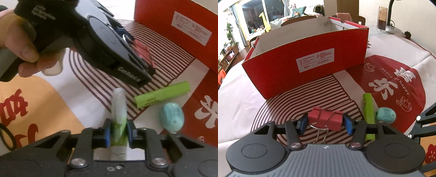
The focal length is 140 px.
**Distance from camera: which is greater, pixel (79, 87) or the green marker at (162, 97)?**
pixel (79, 87)

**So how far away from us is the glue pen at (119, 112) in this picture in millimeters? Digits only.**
134

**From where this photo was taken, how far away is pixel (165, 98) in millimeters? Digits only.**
165

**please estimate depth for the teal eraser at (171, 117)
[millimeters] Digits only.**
147

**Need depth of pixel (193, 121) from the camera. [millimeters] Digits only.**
156

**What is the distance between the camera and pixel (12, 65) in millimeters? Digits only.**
122

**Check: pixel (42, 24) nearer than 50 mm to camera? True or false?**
False

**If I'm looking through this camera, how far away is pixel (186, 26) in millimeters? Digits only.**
202

